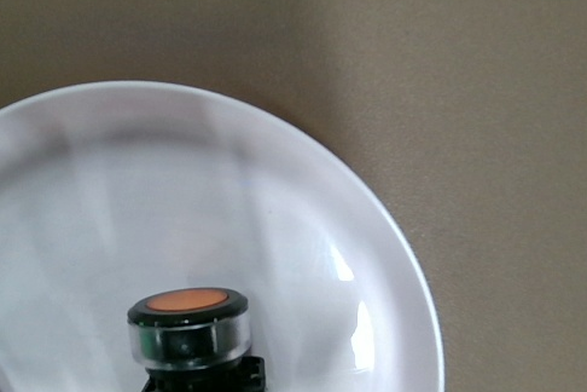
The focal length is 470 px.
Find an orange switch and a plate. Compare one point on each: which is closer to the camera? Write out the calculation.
Orange switch: pixel (189, 332), depth: about 12.2 cm
Plate: pixel (209, 176), depth: about 14.5 cm
Depths: 12.2 < 14.5
Answer: orange switch
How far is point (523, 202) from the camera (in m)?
0.144
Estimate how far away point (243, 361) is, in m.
0.142
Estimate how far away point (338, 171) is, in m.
0.127
